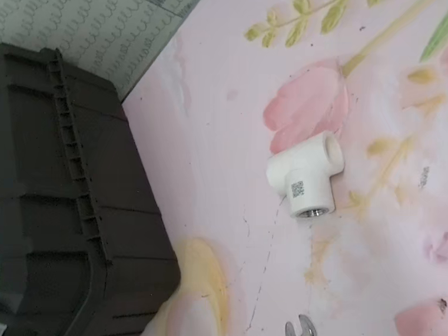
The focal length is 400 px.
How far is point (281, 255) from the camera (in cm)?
37.2
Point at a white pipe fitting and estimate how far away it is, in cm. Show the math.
Position in the image: (299, 170)
Opposite edges: (295, 146), (327, 212)
Size in pixels = √((327 - 295)² + (212 - 146)²) = 73 px
True size ≈ 5.8 cm
Distance = focal length × true size / size in pixels = 400 × 5.8 / 73 = 31.8 cm
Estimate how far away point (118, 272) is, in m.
0.411
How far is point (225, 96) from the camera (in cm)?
46.4
